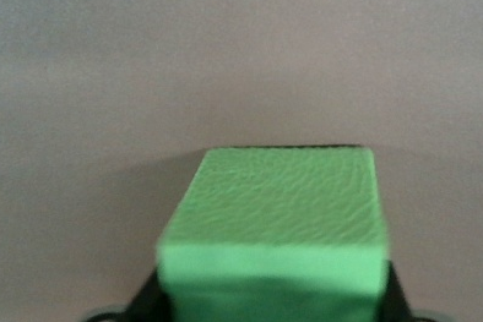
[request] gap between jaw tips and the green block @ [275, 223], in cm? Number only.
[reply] 5.0
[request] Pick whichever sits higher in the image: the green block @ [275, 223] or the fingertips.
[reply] the green block @ [275, 223]
